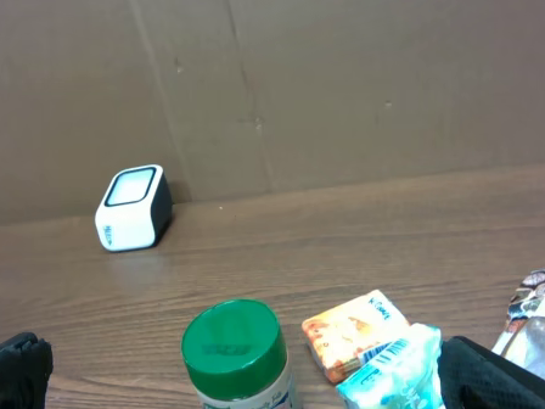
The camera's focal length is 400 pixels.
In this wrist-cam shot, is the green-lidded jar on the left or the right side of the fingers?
Left, that's it.

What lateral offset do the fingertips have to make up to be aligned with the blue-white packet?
Looks like 0.082 m right.

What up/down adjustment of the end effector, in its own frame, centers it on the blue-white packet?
Roughly 0.125 m down.

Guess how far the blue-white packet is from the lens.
I'd estimate 0.234 m.

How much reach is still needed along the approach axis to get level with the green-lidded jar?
Approximately 0.110 m.

